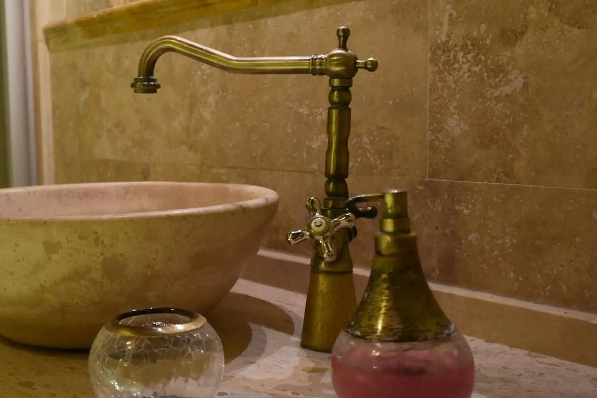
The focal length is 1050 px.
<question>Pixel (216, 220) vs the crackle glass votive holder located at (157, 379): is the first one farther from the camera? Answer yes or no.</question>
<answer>Yes</answer>
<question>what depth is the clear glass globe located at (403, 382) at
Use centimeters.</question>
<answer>75.9</answer>
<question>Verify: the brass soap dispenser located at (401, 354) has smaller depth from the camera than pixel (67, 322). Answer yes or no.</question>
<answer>Yes</answer>
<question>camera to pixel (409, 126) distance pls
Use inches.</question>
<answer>43.4</answer>
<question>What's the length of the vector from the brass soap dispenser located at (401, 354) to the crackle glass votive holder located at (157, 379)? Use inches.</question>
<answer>7.3</answer>
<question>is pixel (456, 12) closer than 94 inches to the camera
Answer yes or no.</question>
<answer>Yes</answer>
